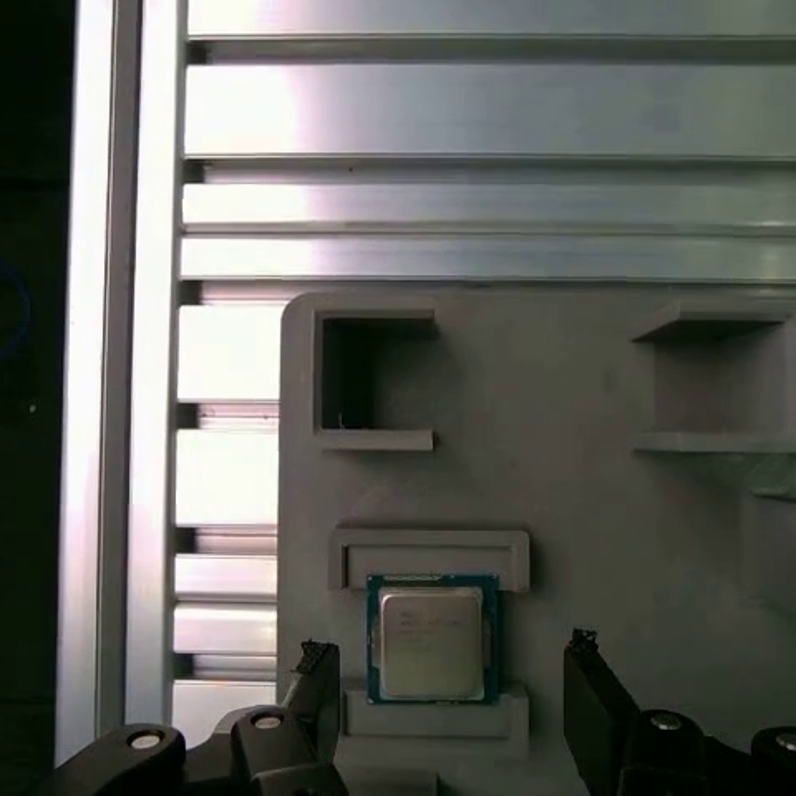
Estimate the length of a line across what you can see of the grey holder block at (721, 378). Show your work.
Physical span: about 3.8 cm
Edge pixels: (721, 300), (721, 450)
Span in the image = 450 - 300 = 150 px
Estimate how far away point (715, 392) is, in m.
0.20
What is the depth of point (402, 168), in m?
0.21
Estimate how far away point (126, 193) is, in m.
0.21
